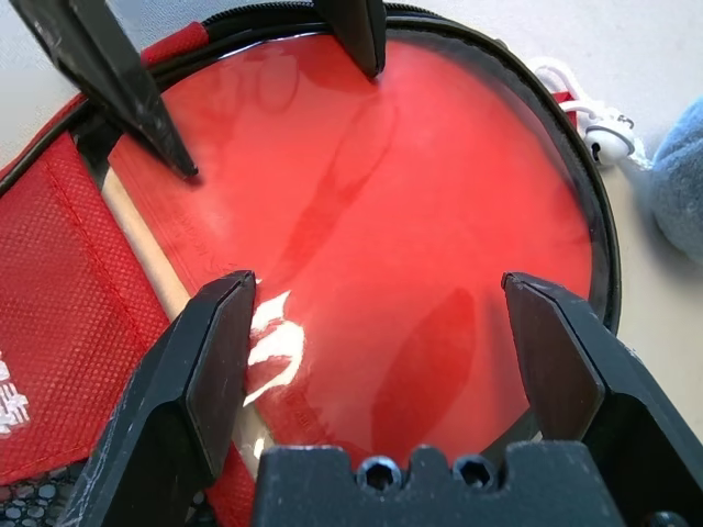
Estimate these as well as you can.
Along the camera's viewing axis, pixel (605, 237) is 0.150 metres out.
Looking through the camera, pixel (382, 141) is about 0.149 metres away.
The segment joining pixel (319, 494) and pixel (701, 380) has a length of 0.160 metres.
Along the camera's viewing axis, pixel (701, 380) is 0.150 metres out.
